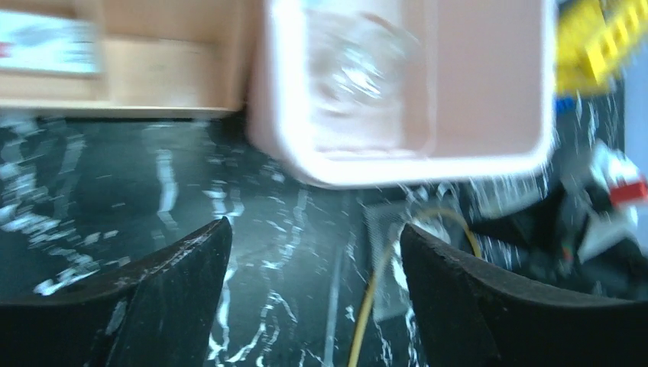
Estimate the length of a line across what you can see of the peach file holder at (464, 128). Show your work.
True size ≈ 22.2 cm
Opposite edges: (251, 94), (553, 94)
Apparent size = 553 - 251 = 302 px
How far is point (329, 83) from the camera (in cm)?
31.7
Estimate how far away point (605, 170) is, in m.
0.243
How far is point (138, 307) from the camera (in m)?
0.077
